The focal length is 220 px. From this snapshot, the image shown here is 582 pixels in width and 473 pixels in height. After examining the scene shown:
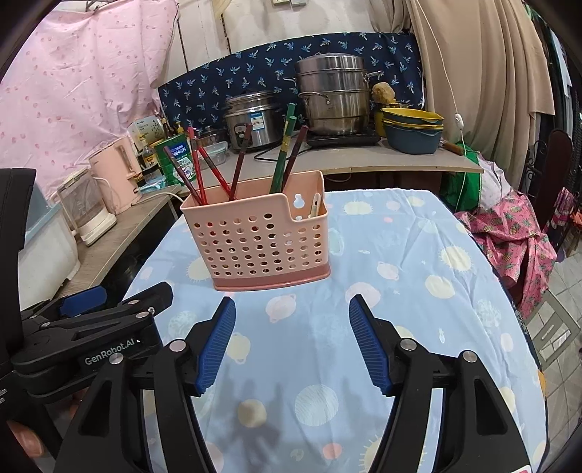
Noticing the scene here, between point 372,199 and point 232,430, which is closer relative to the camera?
point 232,430

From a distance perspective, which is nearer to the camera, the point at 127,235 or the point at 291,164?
the point at 291,164

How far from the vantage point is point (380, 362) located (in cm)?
7.0

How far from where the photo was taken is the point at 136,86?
730mm

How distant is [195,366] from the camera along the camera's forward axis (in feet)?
0.213

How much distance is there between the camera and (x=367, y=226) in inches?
16.26

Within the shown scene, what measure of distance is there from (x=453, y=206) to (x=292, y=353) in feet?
2.891

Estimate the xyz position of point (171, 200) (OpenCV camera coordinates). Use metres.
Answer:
(-0.434, -0.158, 0.719)

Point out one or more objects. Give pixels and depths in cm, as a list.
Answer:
- pale utensil (315, 206): 31.8 cm

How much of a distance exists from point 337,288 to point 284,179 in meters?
0.164

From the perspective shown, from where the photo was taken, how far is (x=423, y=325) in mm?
235

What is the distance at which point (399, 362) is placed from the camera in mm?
66

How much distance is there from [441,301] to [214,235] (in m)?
0.320

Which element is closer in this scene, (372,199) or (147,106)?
(372,199)

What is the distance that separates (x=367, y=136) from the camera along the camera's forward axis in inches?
28.72

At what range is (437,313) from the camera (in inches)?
9.56

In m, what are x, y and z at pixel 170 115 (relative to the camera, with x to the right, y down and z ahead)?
(-0.731, -0.772, 1.038)

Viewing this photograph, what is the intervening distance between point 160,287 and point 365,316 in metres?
0.135
